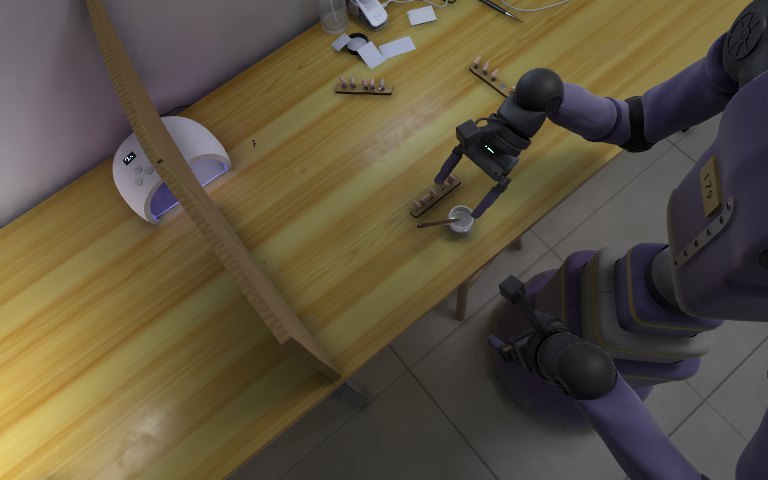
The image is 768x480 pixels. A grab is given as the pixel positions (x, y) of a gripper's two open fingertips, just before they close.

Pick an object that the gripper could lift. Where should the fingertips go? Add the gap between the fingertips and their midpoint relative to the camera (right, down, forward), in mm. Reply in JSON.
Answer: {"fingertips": [[355, 61], [375, 42]], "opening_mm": 59, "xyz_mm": [-38, -384, 1018]}

